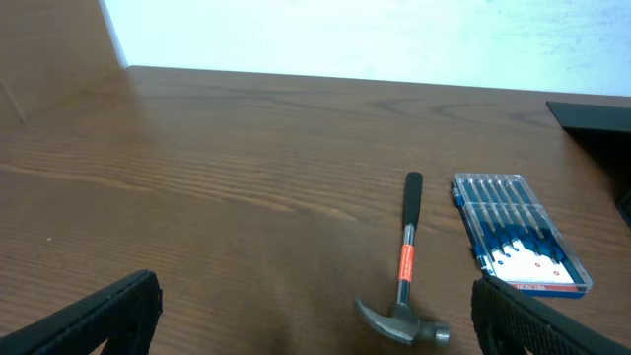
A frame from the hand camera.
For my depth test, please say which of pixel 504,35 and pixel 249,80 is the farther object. Out of pixel 504,35 and pixel 249,80, the one further from the camera is pixel 249,80.
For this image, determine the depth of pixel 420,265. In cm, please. The distance from the camera to pixel 420,265 comes out to 26.3 cm.
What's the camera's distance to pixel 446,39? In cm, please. From the viewpoint of this photo, pixel 446,39 is 51.1 cm away.
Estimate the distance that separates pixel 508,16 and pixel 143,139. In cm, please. Pixel 143,139 lies at a distance from pixel 508,16 of about 55.8 cm.
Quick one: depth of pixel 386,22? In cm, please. Pixel 386,22 sits 51.8 cm from the camera.
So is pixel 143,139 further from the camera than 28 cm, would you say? yes
